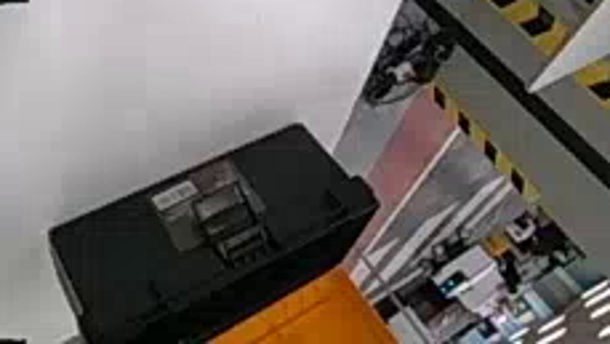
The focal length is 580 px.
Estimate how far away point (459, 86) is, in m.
2.796
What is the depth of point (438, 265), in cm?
814.3
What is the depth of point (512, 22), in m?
2.427
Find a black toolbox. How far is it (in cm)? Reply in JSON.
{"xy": [190, 254], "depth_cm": 59.0}
